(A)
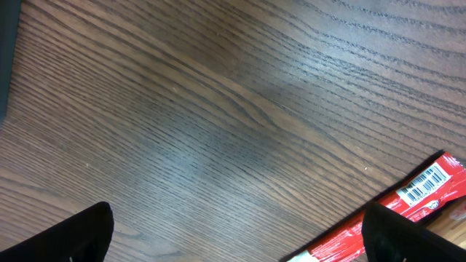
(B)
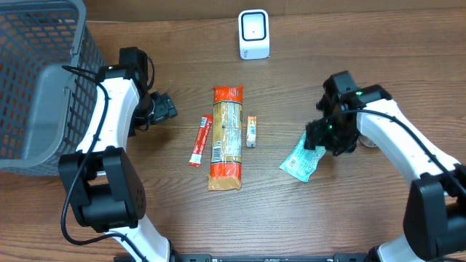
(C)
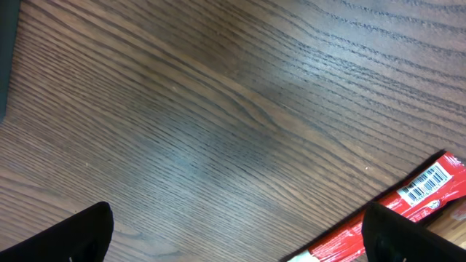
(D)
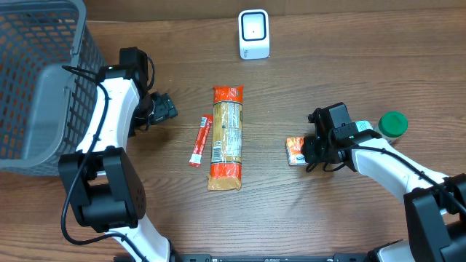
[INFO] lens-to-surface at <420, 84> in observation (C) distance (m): 0.15
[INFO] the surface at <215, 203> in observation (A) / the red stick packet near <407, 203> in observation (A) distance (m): 0.14
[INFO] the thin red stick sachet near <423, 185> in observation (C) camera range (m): 0.16
